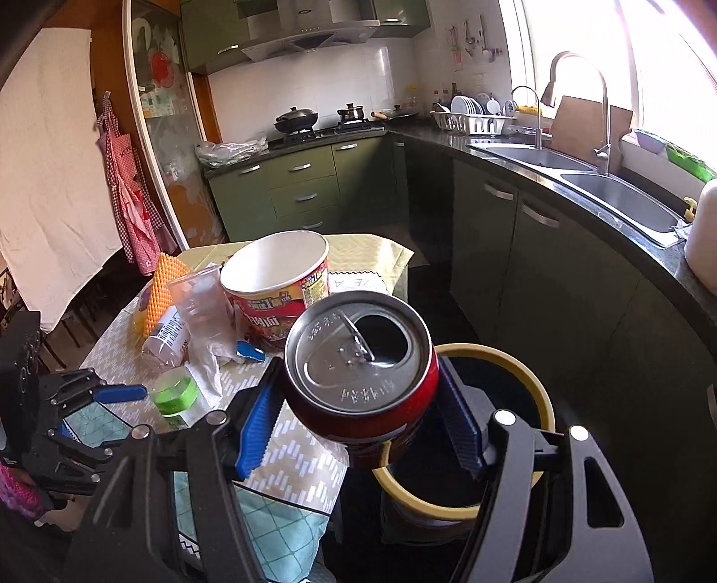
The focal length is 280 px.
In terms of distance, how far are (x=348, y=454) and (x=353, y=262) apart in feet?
1.267

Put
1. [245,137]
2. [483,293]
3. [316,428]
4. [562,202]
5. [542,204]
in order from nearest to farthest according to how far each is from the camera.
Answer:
[316,428] < [562,202] < [542,204] < [483,293] < [245,137]

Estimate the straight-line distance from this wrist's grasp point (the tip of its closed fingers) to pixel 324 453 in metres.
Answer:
0.147

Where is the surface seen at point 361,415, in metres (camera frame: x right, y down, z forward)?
(0.002, 0.036, 0.078)

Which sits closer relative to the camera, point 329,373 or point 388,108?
point 329,373

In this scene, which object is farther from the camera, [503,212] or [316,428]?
[503,212]

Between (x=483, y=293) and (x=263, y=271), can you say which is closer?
(x=263, y=271)

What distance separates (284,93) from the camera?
1.665 m

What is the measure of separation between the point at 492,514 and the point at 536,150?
1176 millimetres

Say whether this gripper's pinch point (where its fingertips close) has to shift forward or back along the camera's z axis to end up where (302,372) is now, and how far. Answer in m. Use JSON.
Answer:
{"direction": "back", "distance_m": 0.039}

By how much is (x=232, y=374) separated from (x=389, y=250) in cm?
33.9

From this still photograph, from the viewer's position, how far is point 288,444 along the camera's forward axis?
0.766 ft

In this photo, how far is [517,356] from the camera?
762 mm

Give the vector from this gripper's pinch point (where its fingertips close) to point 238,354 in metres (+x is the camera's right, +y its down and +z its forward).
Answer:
(-0.142, 0.033, 0.177)

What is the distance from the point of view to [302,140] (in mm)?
1608

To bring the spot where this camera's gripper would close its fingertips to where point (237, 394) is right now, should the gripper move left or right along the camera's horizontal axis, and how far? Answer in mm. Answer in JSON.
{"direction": "left", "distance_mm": 44}

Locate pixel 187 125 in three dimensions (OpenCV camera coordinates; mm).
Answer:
(-1084, -1096, 1276)

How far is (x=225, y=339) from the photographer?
30.2cm

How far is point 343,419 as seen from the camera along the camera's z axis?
0.080 m

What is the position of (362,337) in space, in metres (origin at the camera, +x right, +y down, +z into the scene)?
(0.002, 0.014, 0.095)

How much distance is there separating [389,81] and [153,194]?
1.879 m

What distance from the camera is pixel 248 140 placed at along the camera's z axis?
6.016ft

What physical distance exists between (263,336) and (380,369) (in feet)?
0.860

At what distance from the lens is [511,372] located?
0.311 meters

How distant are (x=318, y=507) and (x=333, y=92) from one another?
2.340 m

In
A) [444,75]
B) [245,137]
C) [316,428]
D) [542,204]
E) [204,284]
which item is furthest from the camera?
[245,137]

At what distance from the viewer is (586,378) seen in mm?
433
